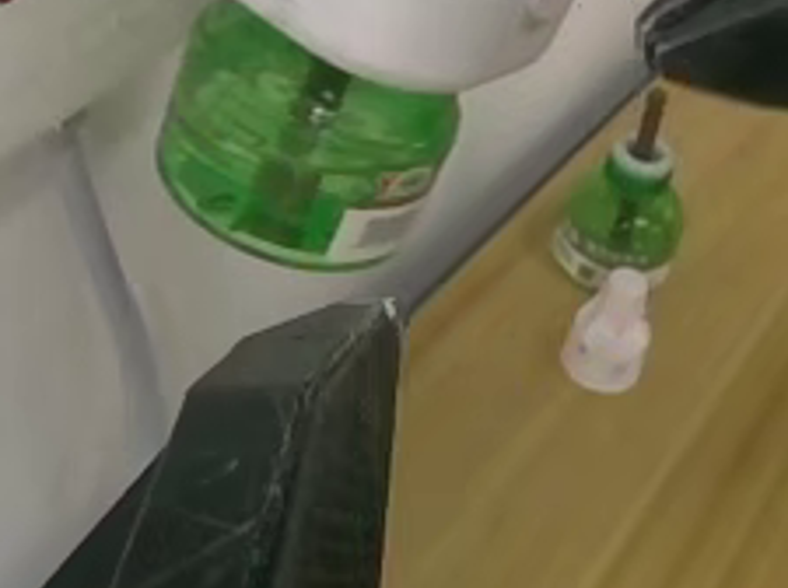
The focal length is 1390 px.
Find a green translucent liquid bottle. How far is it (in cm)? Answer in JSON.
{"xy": [288, 141], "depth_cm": 19.5}
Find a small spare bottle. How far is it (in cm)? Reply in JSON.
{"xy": [621, 215], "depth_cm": 46.4}
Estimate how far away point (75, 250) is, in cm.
28.7
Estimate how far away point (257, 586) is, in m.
0.07
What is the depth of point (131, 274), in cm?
30.9
